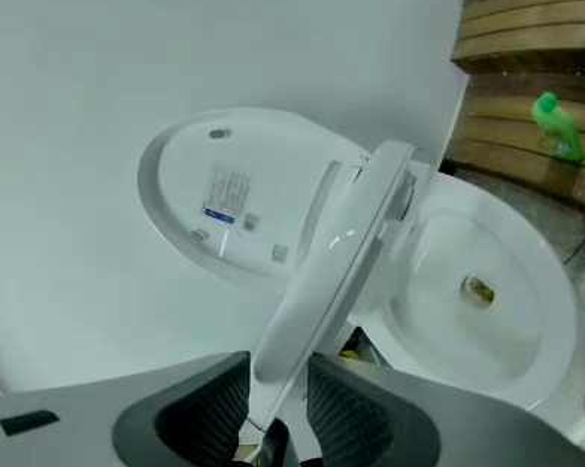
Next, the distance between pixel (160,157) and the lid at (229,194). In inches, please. 7.8
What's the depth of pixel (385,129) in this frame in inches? 24.2
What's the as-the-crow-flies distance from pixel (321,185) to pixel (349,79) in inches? 12.3
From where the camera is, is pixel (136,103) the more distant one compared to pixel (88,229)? no
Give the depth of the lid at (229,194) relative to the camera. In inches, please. 21.2
